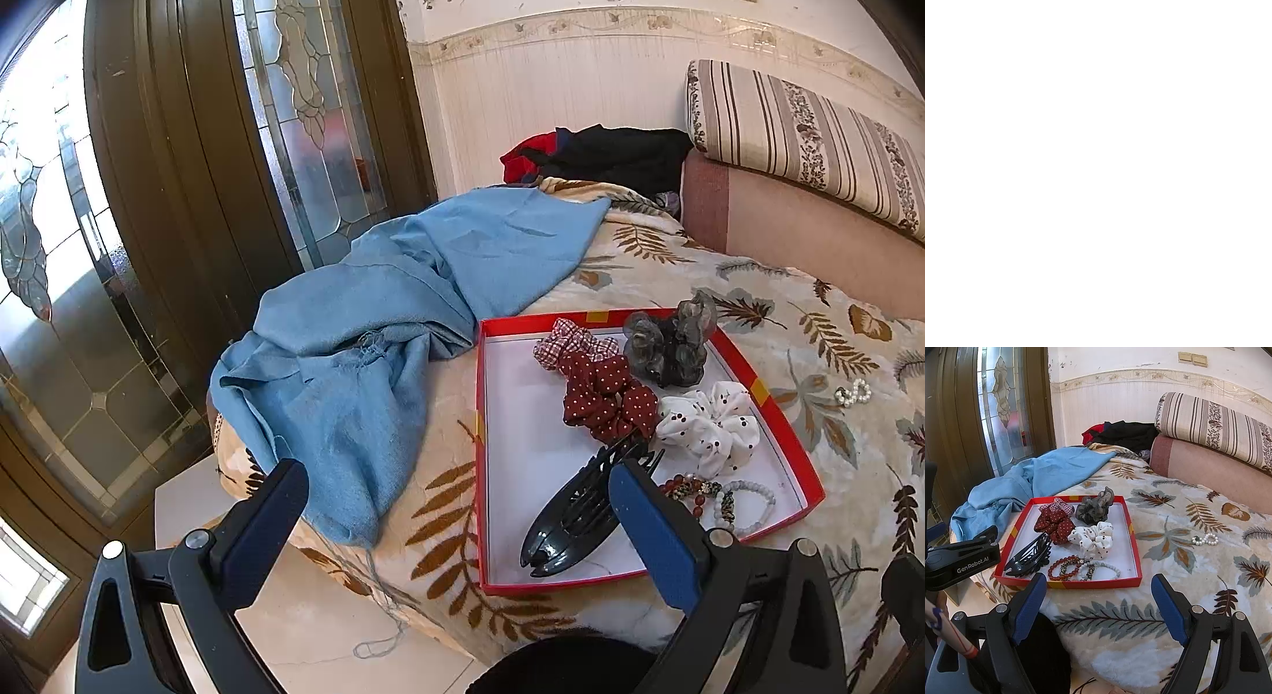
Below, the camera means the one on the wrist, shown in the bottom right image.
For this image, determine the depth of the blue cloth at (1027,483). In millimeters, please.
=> The blue cloth at (1027,483) sits 518 millimeters from the camera.
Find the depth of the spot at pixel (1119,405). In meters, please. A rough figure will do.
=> The range from the camera to the spot at pixel (1119,405) is 0.89 meters.
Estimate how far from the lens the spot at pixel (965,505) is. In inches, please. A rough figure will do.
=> The spot at pixel (965,505) lies at roughly 19 inches from the camera.
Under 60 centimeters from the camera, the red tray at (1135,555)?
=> yes
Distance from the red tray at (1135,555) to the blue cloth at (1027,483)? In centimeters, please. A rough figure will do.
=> The blue cloth at (1027,483) and the red tray at (1135,555) are 43 centimeters apart.
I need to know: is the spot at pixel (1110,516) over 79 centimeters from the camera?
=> no
